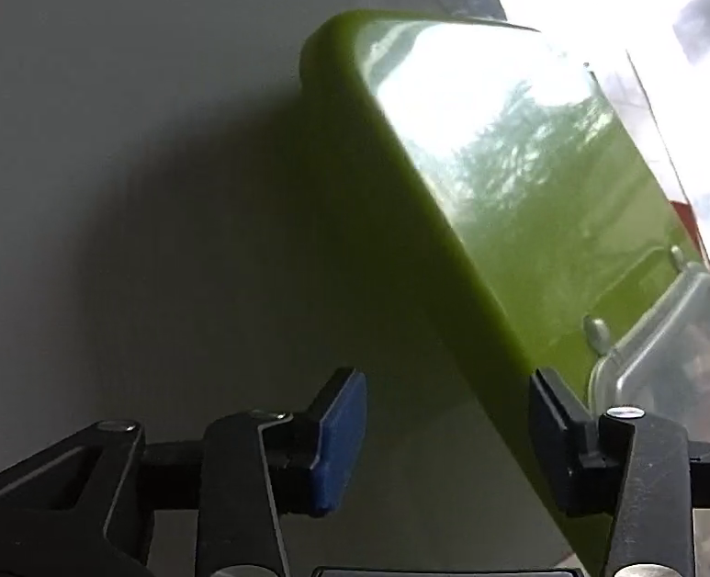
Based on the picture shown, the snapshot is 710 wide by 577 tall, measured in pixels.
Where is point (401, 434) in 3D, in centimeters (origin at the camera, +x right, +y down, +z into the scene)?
(1.6, 5.1, 23.8)

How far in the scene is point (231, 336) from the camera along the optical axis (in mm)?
217

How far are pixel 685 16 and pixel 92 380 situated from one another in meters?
1.94

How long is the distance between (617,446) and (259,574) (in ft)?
0.20

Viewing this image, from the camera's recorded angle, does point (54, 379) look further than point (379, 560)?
No

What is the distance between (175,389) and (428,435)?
0.09 meters

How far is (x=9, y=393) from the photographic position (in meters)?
0.17

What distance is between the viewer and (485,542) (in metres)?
0.24

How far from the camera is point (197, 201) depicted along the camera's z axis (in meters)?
0.23

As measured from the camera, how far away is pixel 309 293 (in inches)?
9.36

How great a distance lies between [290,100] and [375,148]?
3.98 inches

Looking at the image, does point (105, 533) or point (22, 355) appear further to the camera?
point (22, 355)

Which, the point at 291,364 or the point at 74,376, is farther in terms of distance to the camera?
the point at 291,364

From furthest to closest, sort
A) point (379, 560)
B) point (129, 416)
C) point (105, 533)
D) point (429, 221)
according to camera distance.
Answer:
point (379, 560) → point (129, 416) → point (429, 221) → point (105, 533)

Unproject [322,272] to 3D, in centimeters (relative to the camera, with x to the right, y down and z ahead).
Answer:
(-1.1, -0.6, 24.3)

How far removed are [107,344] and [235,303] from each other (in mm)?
46

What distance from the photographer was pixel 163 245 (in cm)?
21.3

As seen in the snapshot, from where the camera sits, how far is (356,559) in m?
0.21

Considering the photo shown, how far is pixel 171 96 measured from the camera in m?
0.23

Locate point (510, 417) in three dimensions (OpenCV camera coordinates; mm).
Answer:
(37, 32, 164)

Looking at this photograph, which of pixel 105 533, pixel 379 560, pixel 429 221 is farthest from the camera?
pixel 379 560

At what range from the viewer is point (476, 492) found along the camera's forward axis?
245mm

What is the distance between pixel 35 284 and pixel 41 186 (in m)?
0.03
